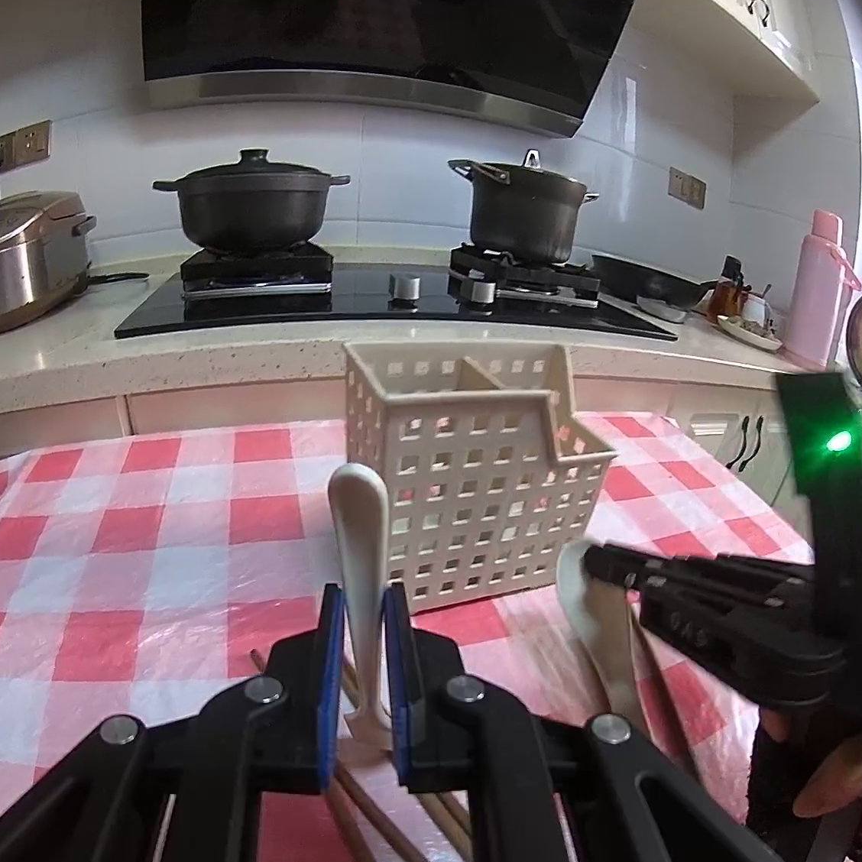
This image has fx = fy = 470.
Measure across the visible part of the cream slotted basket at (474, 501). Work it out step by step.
Real span ≈ 16.2 cm
Opposite edges: (456, 341), (510, 593)
Apparent span = √((510 − 456)² + (593 − 341)²) = 258 px
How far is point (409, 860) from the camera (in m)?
0.156
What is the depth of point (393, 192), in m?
0.879
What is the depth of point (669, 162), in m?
0.892
